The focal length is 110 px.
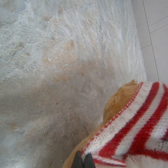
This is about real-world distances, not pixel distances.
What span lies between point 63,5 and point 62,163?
0.916 feet

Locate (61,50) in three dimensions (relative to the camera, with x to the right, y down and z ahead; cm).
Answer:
(-4.3, -5.8, 21.0)

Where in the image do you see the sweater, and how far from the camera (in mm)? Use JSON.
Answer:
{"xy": [151, 124], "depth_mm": 102}

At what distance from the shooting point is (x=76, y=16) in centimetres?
26.4

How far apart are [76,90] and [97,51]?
0.138 meters

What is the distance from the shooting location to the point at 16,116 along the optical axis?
13.3 cm

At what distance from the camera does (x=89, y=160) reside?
0.074 m

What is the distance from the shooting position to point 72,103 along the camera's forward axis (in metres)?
0.202

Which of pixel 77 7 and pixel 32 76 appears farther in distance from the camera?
pixel 77 7

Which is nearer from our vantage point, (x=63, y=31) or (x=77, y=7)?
(x=63, y=31)

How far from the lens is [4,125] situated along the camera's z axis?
0.122 m

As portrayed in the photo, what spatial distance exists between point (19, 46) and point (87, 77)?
140 millimetres

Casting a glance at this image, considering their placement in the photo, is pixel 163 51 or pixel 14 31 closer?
pixel 14 31

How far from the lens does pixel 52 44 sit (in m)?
0.197

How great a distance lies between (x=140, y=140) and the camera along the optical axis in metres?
0.101

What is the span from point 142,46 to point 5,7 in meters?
0.721

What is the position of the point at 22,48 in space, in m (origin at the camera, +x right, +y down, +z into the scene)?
(-0.087, -0.046, 0.158)

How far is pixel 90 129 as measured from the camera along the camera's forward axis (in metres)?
0.220
